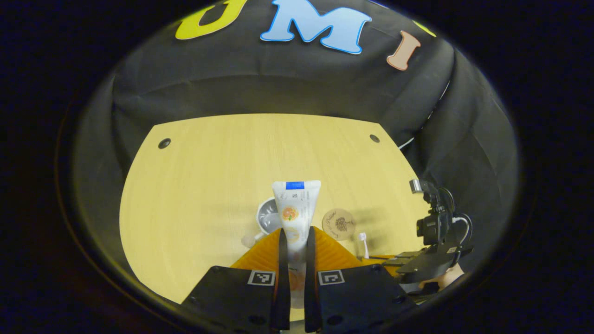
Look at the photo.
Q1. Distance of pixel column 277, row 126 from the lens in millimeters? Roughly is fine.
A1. I'd estimate 599 mm.

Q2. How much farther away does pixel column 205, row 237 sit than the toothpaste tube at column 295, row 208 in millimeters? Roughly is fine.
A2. I'd say 159 mm.

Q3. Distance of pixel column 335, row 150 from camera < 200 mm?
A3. nope

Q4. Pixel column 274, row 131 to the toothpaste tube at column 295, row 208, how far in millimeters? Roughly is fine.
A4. My estimate is 501 mm.

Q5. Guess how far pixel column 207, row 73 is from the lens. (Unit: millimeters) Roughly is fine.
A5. 412 mm from the camera.

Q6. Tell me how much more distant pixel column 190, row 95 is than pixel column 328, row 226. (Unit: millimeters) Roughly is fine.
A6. Depth difference is 97 mm.

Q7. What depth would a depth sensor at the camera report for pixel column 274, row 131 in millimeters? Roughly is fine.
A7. 573 mm, roughly.

